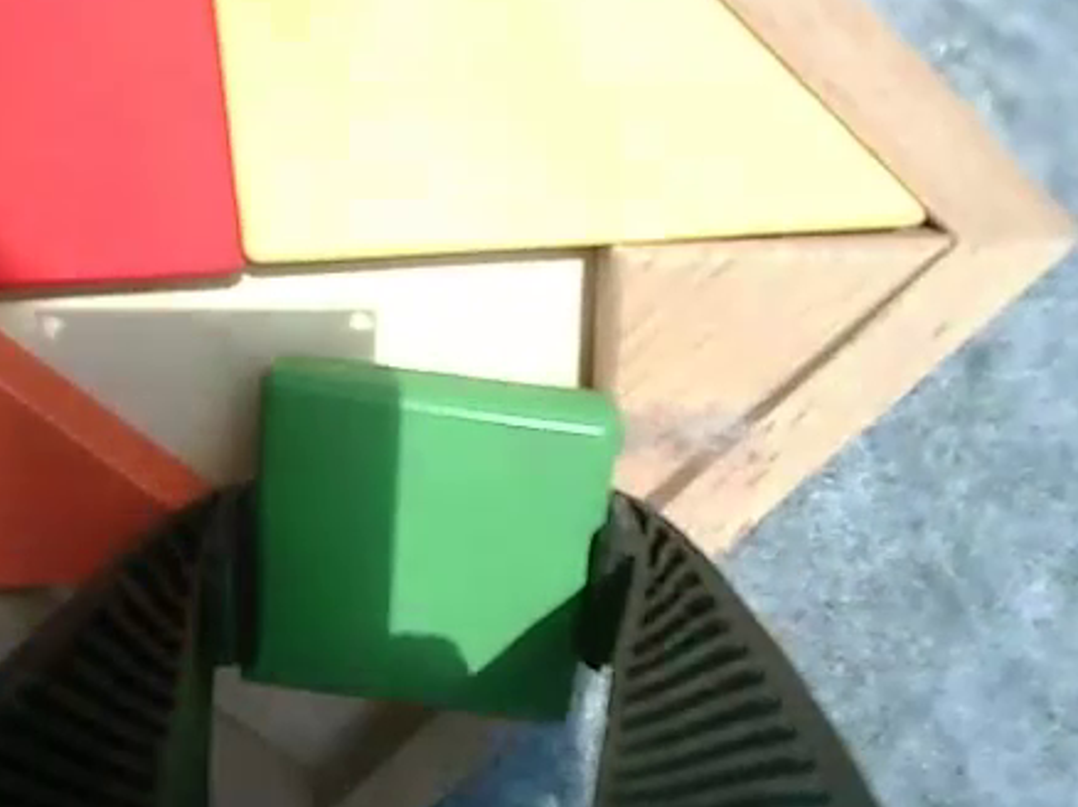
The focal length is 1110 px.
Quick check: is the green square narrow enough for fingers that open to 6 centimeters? yes
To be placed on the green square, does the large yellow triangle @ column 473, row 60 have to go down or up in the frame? down
